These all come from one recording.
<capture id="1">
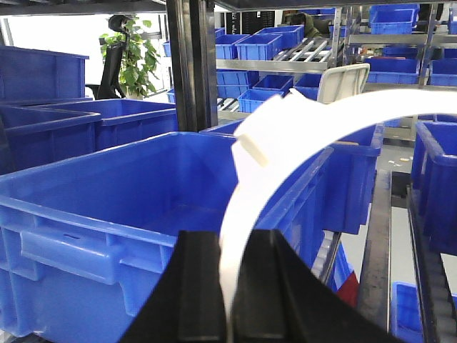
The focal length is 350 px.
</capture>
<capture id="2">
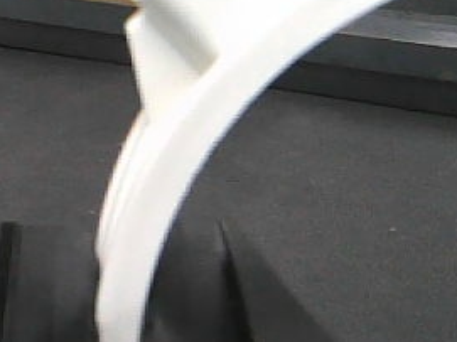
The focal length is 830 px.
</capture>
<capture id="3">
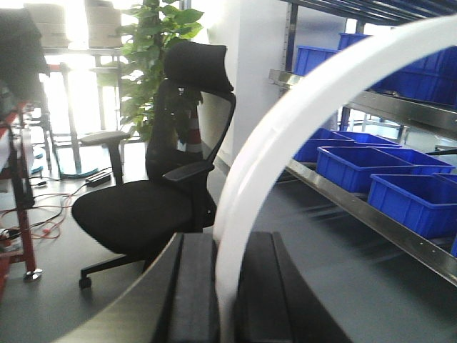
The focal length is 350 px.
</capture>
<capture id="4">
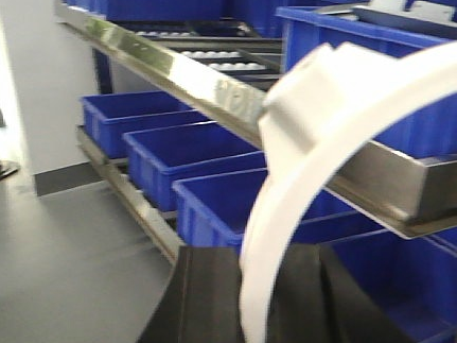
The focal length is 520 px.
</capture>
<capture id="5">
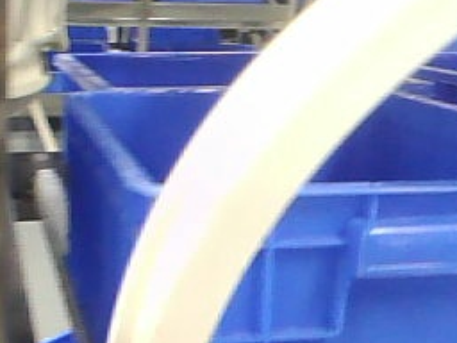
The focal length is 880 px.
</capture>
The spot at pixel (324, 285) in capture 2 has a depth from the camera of 26.3 inches.
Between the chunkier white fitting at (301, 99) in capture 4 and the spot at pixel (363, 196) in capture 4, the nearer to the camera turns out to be the chunkier white fitting at (301, 99) in capture 4.
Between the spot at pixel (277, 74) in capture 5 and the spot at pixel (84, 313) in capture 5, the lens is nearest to the spot at pixel (277, 74) in capture 5.
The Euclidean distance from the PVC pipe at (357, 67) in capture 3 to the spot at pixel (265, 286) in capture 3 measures 2.1 inches.
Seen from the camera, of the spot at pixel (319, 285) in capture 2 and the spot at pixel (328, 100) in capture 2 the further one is the spot at pixel (328, 100) in capture 2.
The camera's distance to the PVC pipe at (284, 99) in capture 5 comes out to 3.8 inches.
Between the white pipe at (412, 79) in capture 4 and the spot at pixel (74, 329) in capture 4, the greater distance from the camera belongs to the spot at pixel (74, 329) in capture 4.
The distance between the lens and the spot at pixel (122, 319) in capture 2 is 3.5 inches.
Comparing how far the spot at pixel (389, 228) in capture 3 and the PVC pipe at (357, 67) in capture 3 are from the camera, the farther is the spot at pixel (389, 228) in capture 3.
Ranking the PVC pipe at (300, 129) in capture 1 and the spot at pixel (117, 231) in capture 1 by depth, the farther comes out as the spot at pixel (117, 231) in capture 1.
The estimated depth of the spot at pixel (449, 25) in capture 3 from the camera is 3.3 inches.
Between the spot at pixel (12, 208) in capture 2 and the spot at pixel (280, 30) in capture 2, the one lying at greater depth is the spot at pixel (12, 208) in capture 2.
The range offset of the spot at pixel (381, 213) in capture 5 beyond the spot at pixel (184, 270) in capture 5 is 15.4 inches.
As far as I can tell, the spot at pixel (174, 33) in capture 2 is 3.7 inches from the camera.
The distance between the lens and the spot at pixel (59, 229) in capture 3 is 86.8 inches.
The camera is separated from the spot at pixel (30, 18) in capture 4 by 87.8 inches.
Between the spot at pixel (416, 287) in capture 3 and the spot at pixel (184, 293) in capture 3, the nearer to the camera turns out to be the spot at pixel (184, 293) in capture 3.
